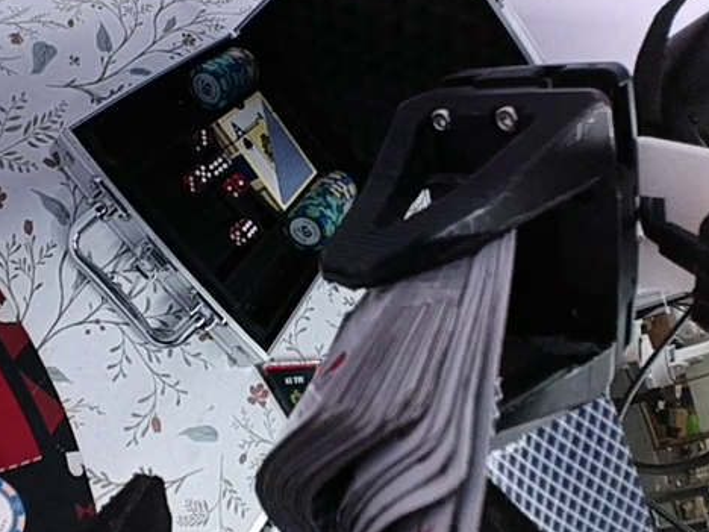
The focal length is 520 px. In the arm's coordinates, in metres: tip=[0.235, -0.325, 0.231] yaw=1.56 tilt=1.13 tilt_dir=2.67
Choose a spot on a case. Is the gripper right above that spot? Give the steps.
Case: pixel (391, 9)
Going straight down, the gripper lands at: (33, 476)
Error right in the picture ~ 0.132 m
Error up in the picture ~ 0.327 m
Picture right, in the arm's axes = (cos(yaw), sin(yaw)) = (cos(1.56), sin(1.56)) = (0.011, 1.000)
Picture up, in the arm's axes = (-sin(yaw), cos(yaw)) = (-1.000, 0.011)
Move = error right * picture right + error up * picture up = 0.132 * (0.011, 1.000) + 0.327 * (-1.000, 0.011) = (-0.326, 0.136) m
Goal = tip + move = (0.235, -0.325) + (-0.326, 0.136) = (-0.091, -0.189) m
Distance to move = sqrt((-0.326)**2 + 0.136**2) = 0.353 m
Lined up (within 0.02 m)? 0.353 >= 0.02, so no
